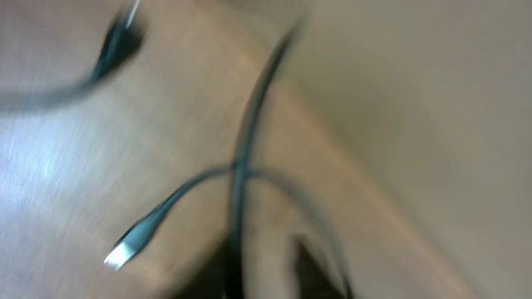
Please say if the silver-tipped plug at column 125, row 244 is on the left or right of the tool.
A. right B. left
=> B
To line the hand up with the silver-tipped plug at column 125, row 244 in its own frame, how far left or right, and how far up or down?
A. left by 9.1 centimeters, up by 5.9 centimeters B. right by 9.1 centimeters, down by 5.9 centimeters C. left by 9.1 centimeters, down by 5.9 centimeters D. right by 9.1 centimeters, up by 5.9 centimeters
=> C
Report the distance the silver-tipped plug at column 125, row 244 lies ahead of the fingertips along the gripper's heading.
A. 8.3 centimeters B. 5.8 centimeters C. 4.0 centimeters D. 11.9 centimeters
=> B
